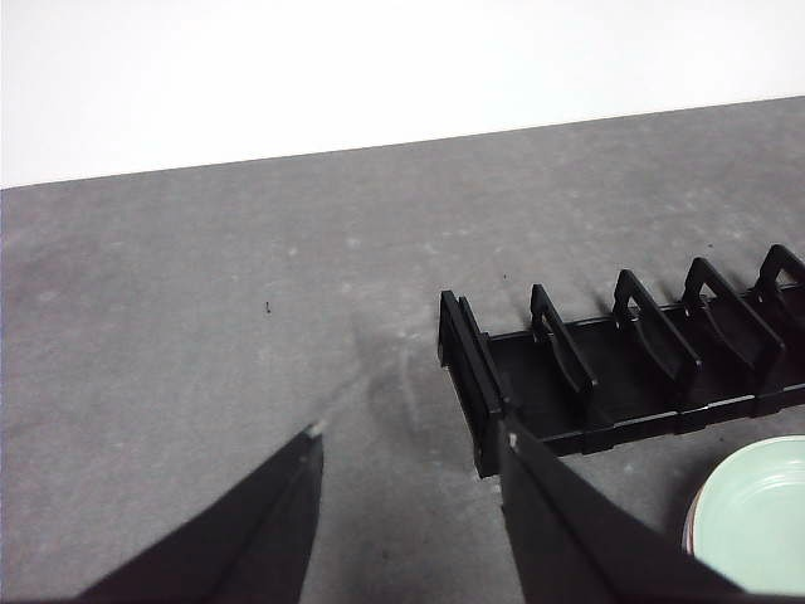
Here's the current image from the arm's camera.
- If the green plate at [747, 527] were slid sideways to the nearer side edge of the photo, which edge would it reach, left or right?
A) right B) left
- A) right
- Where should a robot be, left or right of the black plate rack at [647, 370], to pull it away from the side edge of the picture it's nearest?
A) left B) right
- A) left
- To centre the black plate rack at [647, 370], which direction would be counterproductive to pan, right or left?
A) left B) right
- A) left
